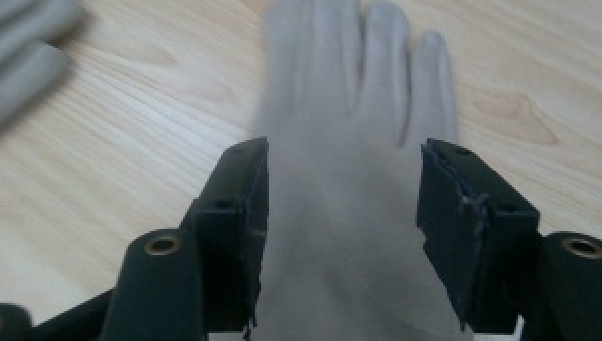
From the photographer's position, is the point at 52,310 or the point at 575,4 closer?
the point at 52,310

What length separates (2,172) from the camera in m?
0.168

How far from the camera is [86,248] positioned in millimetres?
156

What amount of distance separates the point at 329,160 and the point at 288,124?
0.025m

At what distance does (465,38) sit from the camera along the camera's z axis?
21.4 centimetres

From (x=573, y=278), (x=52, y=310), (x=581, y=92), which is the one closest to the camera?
(x=573, y=278)

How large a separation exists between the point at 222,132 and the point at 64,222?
0.068 m

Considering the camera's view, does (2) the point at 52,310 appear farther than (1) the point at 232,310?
Yes

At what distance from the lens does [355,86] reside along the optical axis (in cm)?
19.0

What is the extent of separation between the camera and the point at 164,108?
7.31 inches

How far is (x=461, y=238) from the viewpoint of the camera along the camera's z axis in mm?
76

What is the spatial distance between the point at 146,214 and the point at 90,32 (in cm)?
10.1

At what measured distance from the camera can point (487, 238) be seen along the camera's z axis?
0.069m

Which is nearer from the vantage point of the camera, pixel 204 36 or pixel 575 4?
pixel 204 36

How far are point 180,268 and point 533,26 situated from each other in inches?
9.00

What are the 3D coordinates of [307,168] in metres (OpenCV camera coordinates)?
(0.003, -0.001, 0.171)

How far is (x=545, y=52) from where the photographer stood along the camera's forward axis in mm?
213

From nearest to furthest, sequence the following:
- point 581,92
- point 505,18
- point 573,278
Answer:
1. point 573,278
2. point 581,92
3. point 505,18

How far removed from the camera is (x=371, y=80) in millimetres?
192

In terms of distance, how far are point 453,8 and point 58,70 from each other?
0.194m

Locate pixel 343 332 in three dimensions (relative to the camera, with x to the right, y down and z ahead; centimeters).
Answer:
(1.2, 4.6, 12.4)

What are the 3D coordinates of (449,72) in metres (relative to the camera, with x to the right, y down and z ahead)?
(0.069, -0.046, 0.200)

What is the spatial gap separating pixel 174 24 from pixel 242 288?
0.564ft
